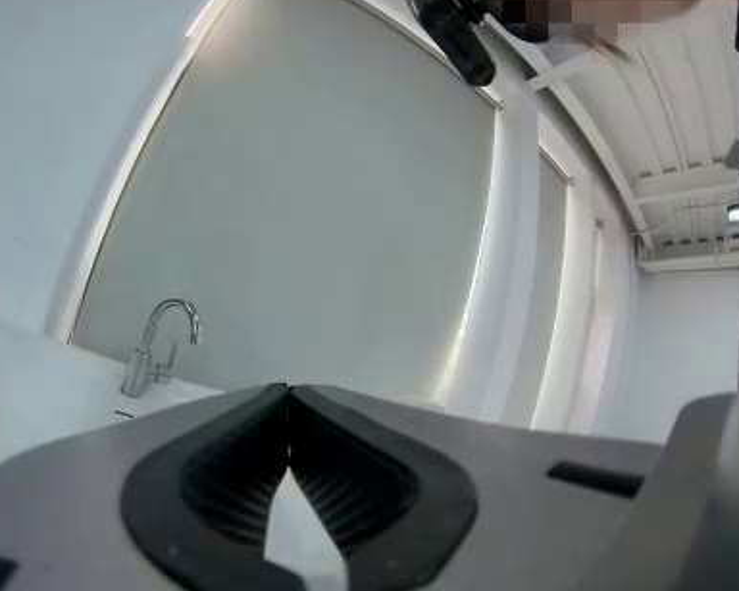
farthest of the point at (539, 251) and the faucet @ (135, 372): The point at (539, 251).
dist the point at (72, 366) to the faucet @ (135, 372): 15.7 cm.
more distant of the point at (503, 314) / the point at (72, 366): The point at (503, 314).
